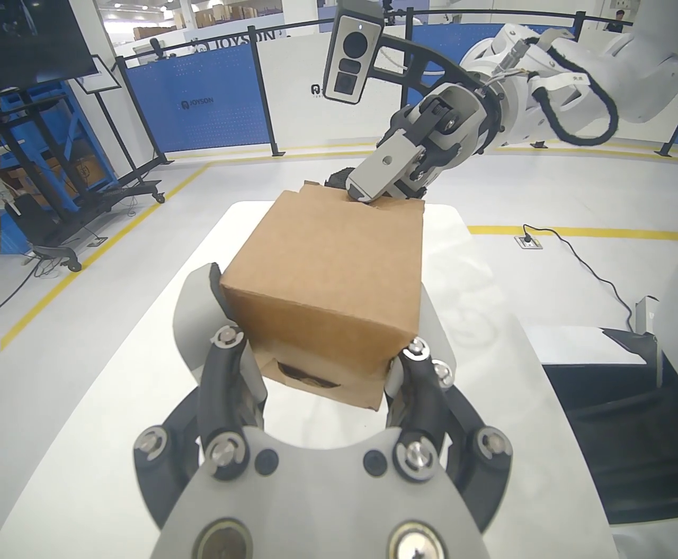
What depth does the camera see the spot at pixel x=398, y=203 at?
0.143 meters.

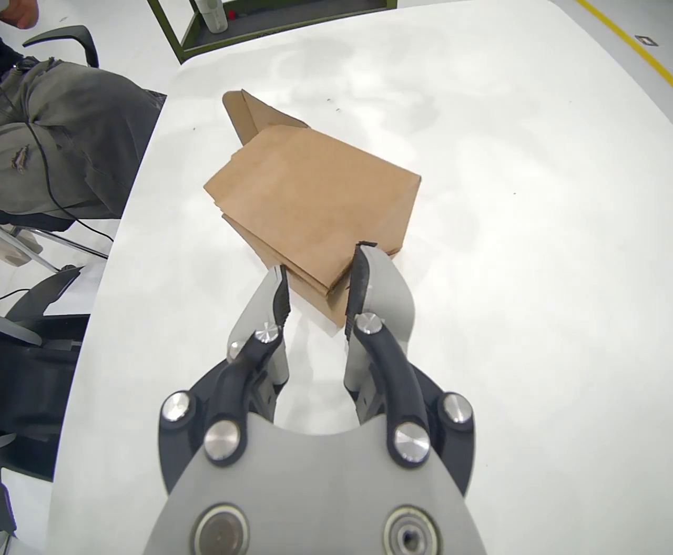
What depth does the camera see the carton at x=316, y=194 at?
0.133 meters.

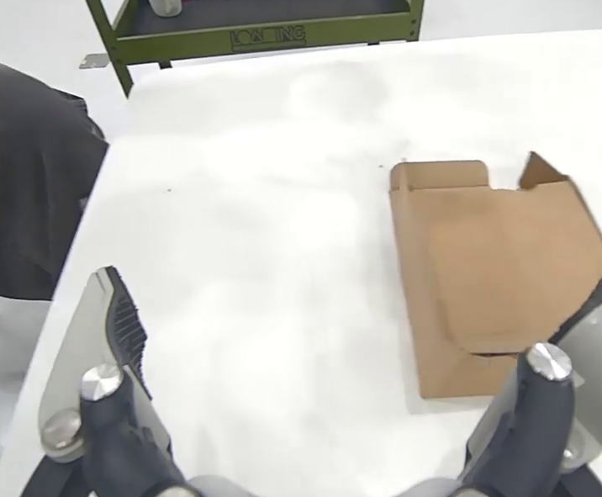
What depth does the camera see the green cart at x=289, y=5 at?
0.941 meters.

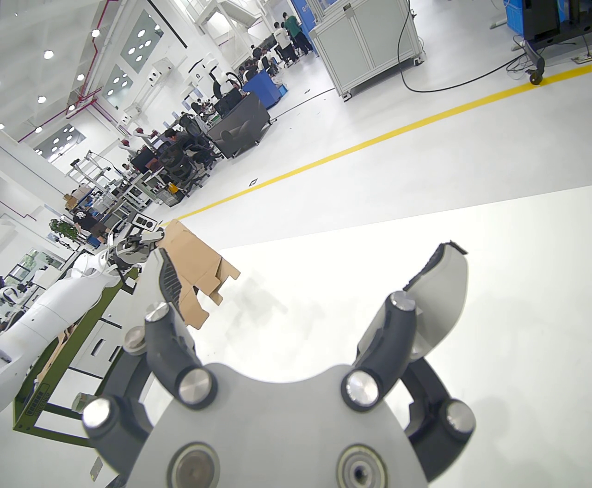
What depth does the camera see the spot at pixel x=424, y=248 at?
0.405 meters.

